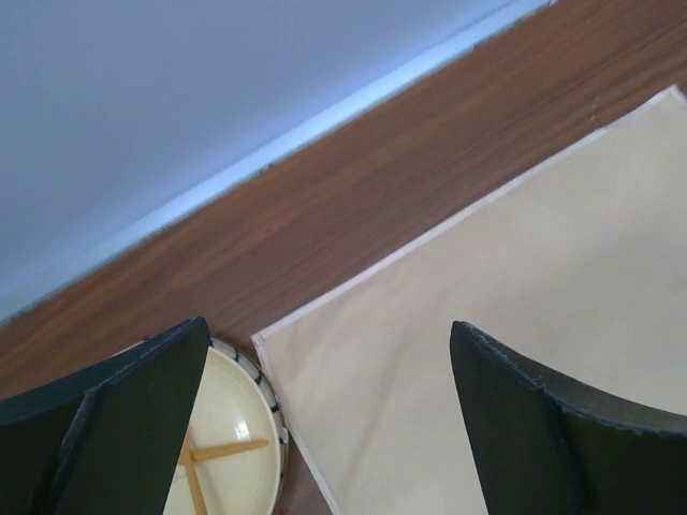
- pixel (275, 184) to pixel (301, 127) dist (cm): 6.7
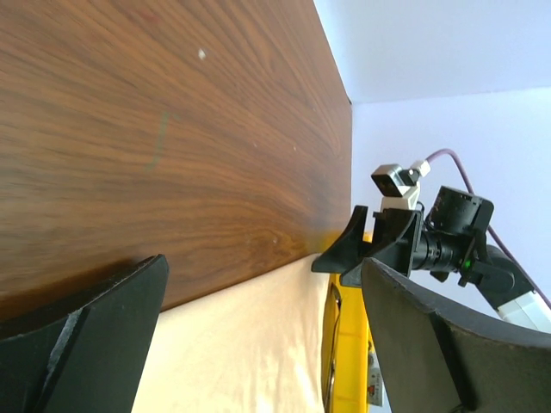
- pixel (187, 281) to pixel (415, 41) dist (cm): 60.8
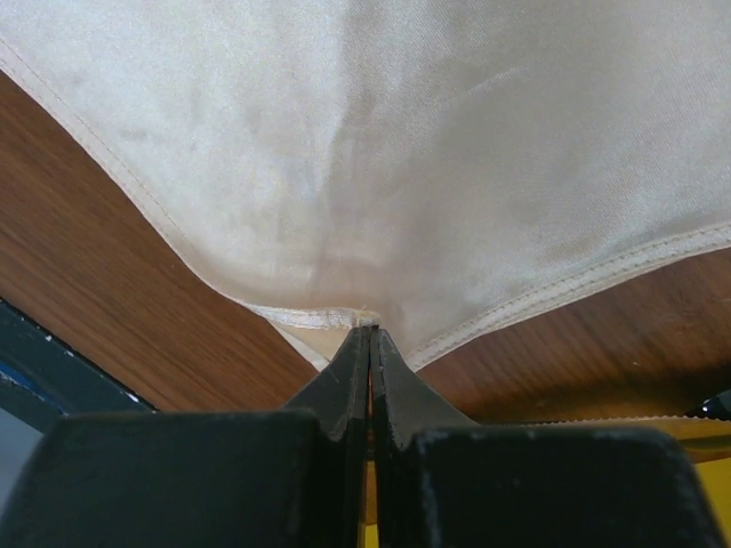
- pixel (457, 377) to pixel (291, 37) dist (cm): 14.5
